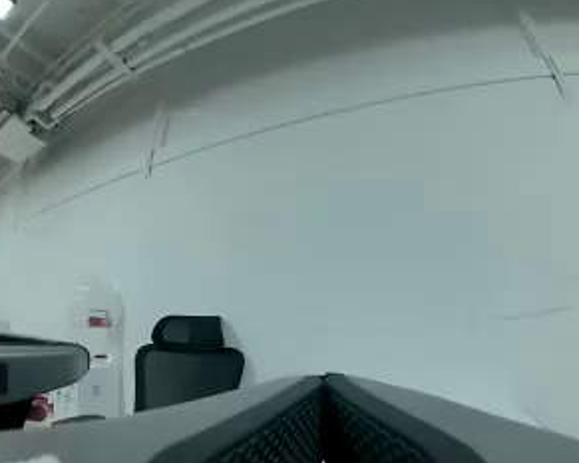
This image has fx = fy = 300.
(1) Is pixel (76,207) located more distant from the camera compared to pixel (359,322)?
Solution: Yes.
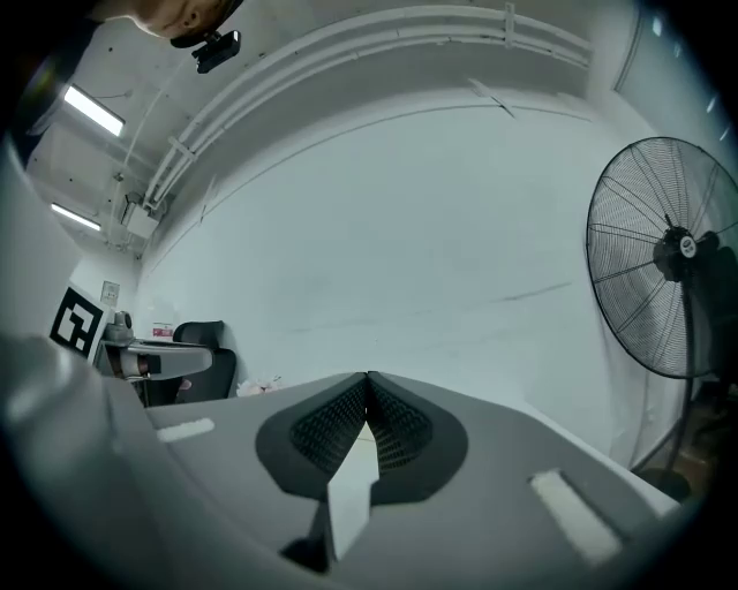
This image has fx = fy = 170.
(2) Is pixel (484,386) located more distant from the camera compared to pixel (465,250)?
Solution: No.
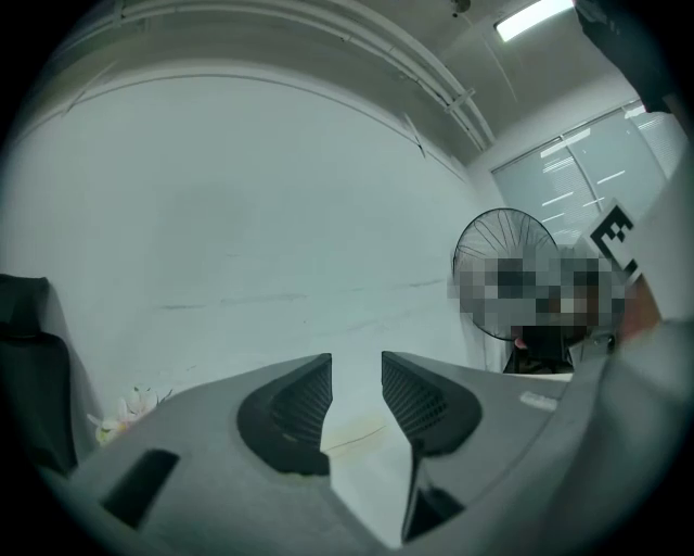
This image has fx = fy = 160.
(3) Is pixel (368,243) located more distant from the camera compared to pixel (203,250)?
Solution: Yes.
